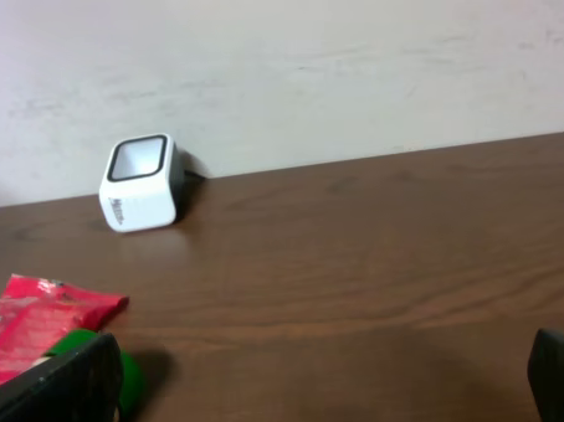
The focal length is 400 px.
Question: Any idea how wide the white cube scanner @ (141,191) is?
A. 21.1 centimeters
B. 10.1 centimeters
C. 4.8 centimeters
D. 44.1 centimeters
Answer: B

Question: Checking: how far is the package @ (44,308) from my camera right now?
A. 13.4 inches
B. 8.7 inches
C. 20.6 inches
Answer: A

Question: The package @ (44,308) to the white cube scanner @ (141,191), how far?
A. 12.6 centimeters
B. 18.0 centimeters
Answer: B

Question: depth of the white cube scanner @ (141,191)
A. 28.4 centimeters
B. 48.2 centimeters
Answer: B

